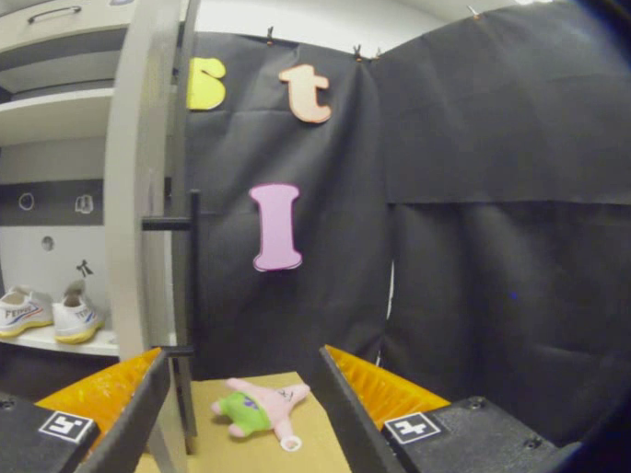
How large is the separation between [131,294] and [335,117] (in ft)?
3.439

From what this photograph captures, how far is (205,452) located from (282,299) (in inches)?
24.89

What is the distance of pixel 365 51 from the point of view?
41.95 inches

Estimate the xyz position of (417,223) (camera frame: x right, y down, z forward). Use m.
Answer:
(0.361, -0.052, 0.987)

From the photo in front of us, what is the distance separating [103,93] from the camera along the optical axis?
30.3 cm

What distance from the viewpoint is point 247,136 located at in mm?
924

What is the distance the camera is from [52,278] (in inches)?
19.15

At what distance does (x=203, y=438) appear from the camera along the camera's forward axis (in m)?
0.549

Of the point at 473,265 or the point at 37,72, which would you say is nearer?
the point at 37,72

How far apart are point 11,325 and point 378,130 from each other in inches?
48.91

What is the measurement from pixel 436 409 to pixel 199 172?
955 mm

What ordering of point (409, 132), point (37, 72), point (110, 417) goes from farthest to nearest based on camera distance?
point (409, 132)
point (37, 72)
point (110, 417)

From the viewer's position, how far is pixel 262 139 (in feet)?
3.052

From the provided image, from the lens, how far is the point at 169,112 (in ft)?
1.094

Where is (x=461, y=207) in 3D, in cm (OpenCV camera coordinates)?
(46.2, -9.9, 83.3)

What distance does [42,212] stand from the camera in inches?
18.18

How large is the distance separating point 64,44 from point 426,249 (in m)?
1.155

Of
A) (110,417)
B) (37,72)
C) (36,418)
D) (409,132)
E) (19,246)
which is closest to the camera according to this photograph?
(36,418)

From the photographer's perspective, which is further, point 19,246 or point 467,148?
point 467,148

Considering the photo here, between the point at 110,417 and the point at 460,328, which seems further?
the point at 460,328

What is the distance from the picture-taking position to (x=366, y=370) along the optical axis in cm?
12.3

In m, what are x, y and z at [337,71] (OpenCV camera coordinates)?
(0.134, -0.740, 1.014)

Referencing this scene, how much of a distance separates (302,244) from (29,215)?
0.845 meters
